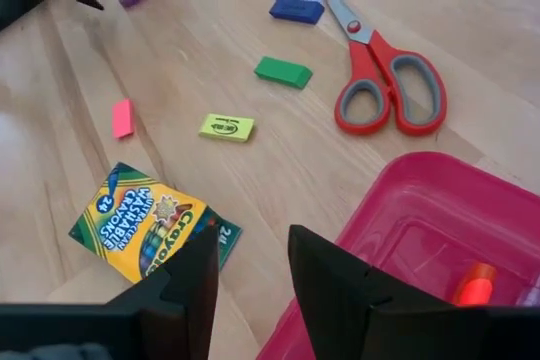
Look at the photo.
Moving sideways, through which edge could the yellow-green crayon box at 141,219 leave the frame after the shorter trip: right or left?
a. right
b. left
b

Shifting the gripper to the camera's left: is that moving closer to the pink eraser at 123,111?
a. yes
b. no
a

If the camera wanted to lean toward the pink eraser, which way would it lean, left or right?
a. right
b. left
b

